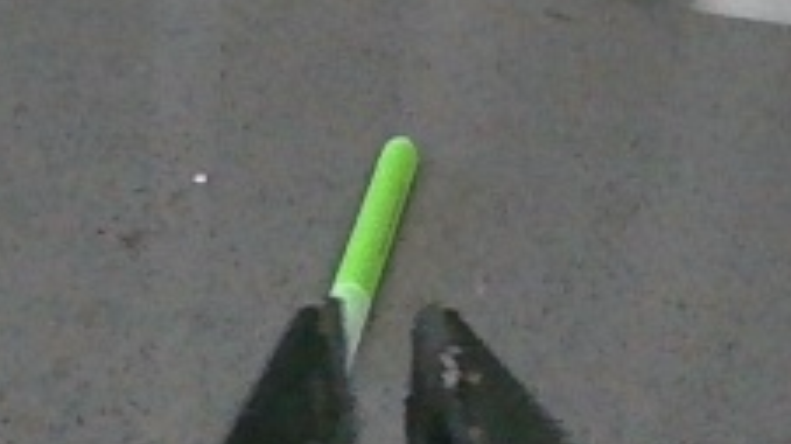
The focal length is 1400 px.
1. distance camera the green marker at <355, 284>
Around 50.4 cm
